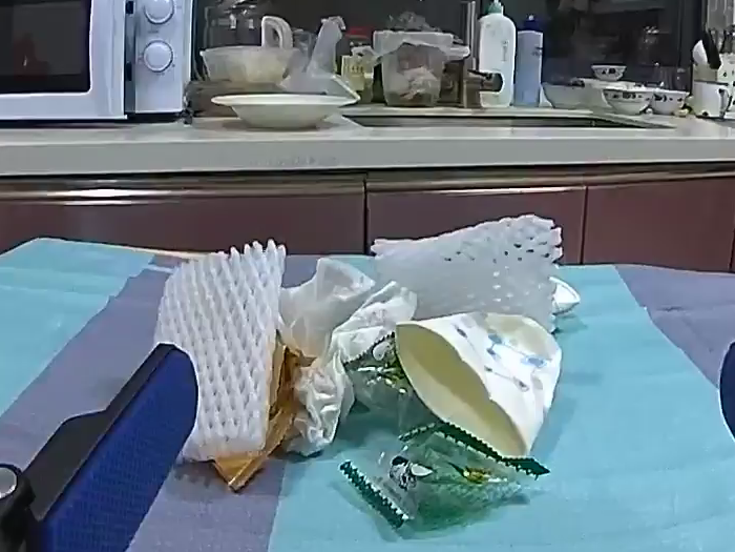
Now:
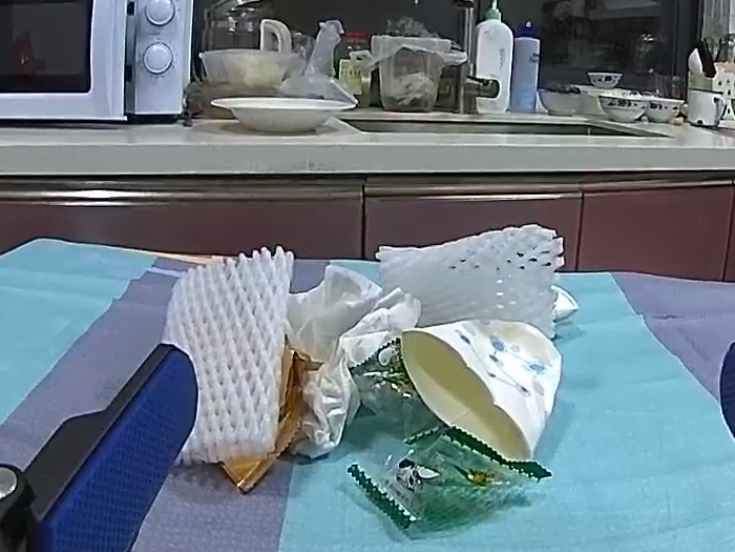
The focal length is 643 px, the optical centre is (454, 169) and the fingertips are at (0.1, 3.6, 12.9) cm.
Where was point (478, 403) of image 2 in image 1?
[474, 399]
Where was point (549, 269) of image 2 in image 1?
[548, 260]
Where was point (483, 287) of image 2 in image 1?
[479, 280]
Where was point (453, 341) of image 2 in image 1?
[449, 335]
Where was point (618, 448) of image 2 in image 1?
[621, 442]
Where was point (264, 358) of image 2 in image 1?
[254, 353]
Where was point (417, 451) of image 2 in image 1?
[411, 448]
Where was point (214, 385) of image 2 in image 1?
[205, 382]
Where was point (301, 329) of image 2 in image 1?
[293, 324]
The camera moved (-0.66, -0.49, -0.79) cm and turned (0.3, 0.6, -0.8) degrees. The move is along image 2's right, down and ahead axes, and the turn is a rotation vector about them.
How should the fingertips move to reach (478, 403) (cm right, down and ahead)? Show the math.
Match in image 1: (474, 399)
Lens distortion: small
Corrected for the turn = (474, 399) rotated by (-0.3, -0.6, 0.8) degrees = (464, 403)
Parallax in x = 464 - 478 = -14 px
Pixels from centre = 464 - 454 = 10 px
Depth = (focal length · move right - pixels from centre · move ahead) / parallax = (643 · (-0.66) - 10 · (-0.79)) / (-14) = (-424.38 - (-7.9)) / (-14) = -416.48 / (-14) = 29.7 cm
Right of the camera ≈ 1.1 cm
Down from the camera ≈ 11.3 cm
Offset = (right, down, depth) - fingertips = (1.1, 11.3, 29.7) - (0.1, 3.6, 12.9) = (1.0, 7.7, 16.8) cm
Between the fingers? no
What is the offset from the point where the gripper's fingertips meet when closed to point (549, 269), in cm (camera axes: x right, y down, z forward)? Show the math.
Match in image 1: (548, 260)
Lens distortion: small
Corrected for the turn = (548, 260) rotated by (-0.3, -0.6, 0.8) degrees = (540, 265)
Parallax in x = 540 - 549 = -9 px, too small to triangulate
Depth by eye ≈ 35.6 cm
Right of the camera = (x - centre x) · depth / focal length = (549 - 454) · 35.6 / 643 = 5.3 cm
Down from the camera = (y - centre y) · depth / focal length = (269 - 169) · 35.6 / 643 = 5.5 cm
Offset = (right, down, depth) - fingertips = (5.3, 5.5, 35.6) - (0.1, 3.6, 12.9) = (5.2, 1.9, 22.7) cm
Between the fingers? no
